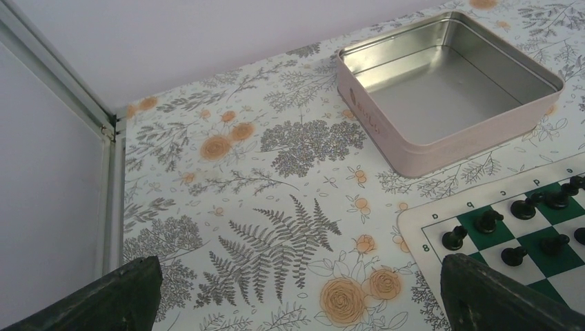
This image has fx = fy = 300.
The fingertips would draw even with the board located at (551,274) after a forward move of 12.0 centimetres.
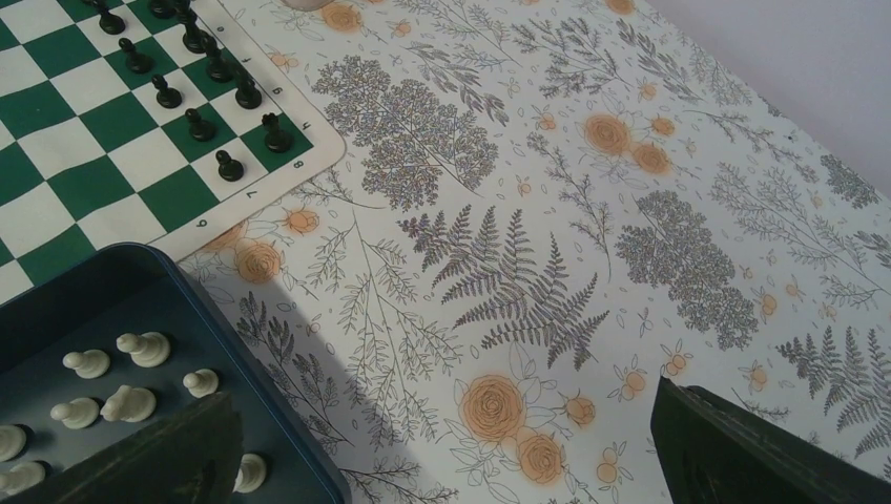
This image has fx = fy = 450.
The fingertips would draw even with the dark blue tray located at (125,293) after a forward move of 14.9 centimetres.
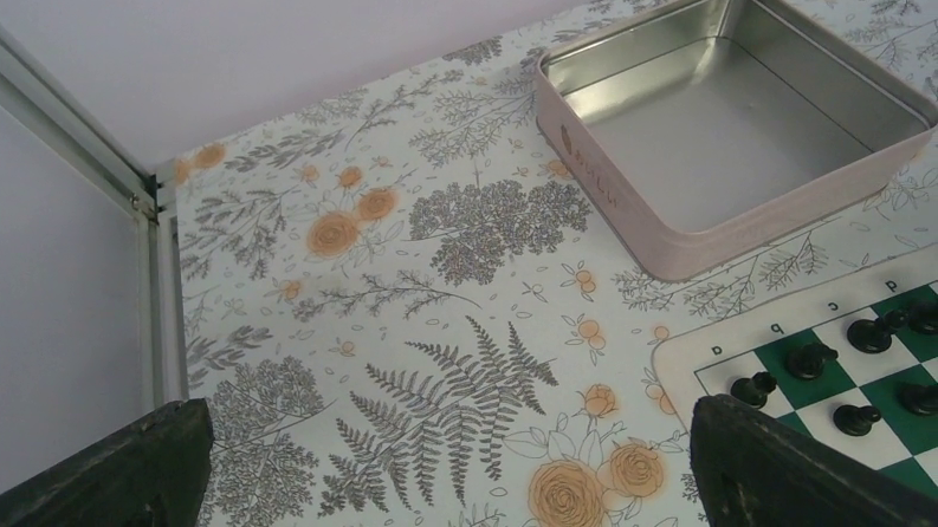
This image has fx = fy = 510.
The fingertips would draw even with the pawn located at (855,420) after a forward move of 12.8 centimetres.
